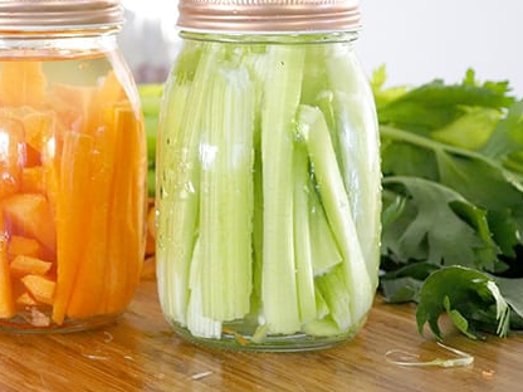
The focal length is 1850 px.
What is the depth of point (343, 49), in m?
0.694
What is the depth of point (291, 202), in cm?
67.4
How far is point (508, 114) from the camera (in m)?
0.820
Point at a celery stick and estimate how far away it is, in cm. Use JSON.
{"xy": [280, 187], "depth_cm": 67.2}
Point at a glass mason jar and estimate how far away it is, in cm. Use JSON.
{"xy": [267, 171], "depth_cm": 67.4}
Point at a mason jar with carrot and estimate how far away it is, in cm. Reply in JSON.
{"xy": [34, 161], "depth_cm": 70.5}
